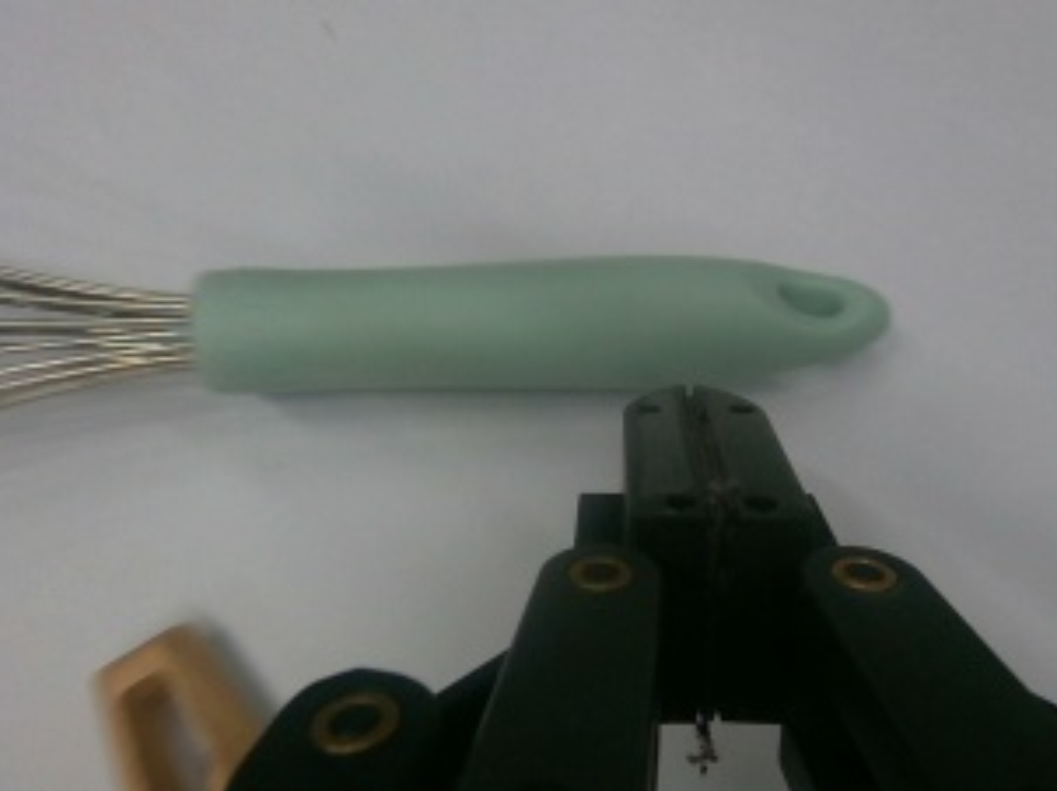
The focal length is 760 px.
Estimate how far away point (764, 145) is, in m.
0.186
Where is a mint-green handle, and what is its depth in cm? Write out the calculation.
Position in the image: (621, 323)
Edge pixels: (197, 326), (886, 319)
Apparent span = sqrt((886 - 197)^2 + (326 - 319)^2) = 689 px
True span: about 13.3 cm
Distance = focal length * true span / apparent span = 760 * 13.3 / 689 = 14.7 cm
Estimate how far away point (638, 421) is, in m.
0.107
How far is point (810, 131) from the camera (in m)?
0.189
